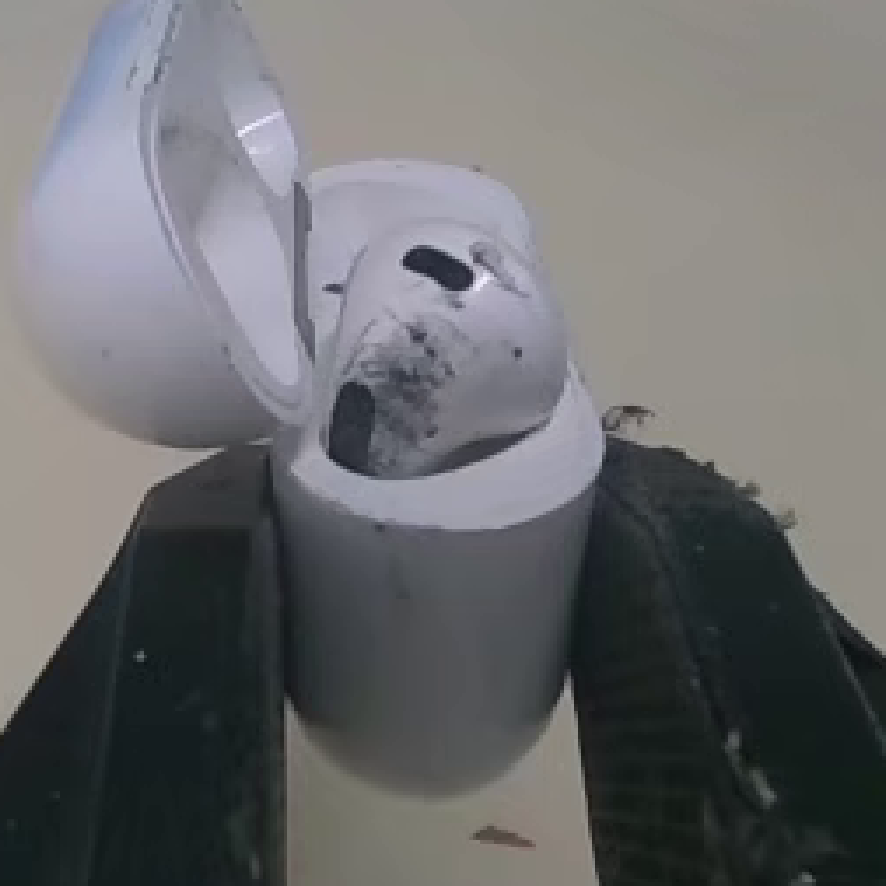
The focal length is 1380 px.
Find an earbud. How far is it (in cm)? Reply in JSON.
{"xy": [446, 365], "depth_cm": 7.6}
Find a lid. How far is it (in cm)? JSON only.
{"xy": [166, 215], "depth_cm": 7.6}
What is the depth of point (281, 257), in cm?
8.3
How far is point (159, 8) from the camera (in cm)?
8.9
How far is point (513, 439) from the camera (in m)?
0.078
